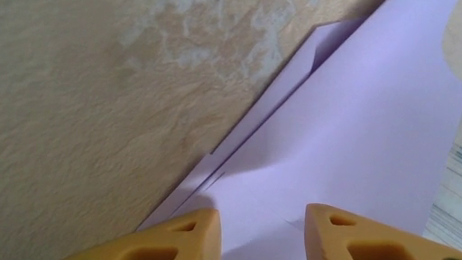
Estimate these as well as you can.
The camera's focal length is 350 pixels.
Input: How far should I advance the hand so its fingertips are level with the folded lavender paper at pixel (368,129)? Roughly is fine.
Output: The forward offset of the folded lavender paper at pixel (368,129) from the gripper's fingertips along the tool axis is 4 cm.
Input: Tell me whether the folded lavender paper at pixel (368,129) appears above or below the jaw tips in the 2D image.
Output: The folded lavender paper at pixel (368,129) appears above the jaw tips in the 2D image.
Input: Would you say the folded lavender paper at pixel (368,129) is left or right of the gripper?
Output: The folded lavender paper at pixel (368,129) is positioned to the gripper's right.
